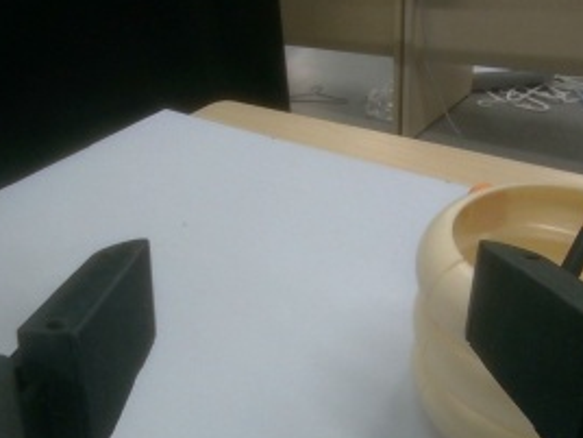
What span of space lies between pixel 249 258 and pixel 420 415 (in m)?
0.166

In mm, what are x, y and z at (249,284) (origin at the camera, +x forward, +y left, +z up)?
(332, 30, -46)

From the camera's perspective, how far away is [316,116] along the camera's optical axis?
2139mm

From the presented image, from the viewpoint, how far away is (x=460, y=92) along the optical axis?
205.5cm

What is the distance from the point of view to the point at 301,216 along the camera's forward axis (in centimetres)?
39.0

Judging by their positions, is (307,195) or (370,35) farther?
(370,35)

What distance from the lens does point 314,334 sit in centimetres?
28.9

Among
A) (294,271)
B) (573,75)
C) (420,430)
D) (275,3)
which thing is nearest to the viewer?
(420,430)

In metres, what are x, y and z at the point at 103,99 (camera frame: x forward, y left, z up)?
(1.127, 0.455, 0.289)

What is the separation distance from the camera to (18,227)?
0.422 metres

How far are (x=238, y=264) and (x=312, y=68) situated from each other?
226.8 centimetres

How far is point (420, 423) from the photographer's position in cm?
23.6

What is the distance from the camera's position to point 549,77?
2185 mm

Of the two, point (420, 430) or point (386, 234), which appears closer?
point (420, 430)

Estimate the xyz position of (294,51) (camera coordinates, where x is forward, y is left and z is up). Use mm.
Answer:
(2470, -13, 861)

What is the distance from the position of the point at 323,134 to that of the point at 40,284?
337mm

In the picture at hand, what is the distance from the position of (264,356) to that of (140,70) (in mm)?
1112

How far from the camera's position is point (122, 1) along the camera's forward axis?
44.37 inches

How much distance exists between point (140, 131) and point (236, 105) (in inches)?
5.71

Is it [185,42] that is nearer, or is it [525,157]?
[185,42]

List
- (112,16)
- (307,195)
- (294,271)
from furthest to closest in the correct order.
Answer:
(112,16), (307,195), (294,271)

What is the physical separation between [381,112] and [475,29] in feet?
1.963

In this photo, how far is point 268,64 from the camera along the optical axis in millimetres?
1423
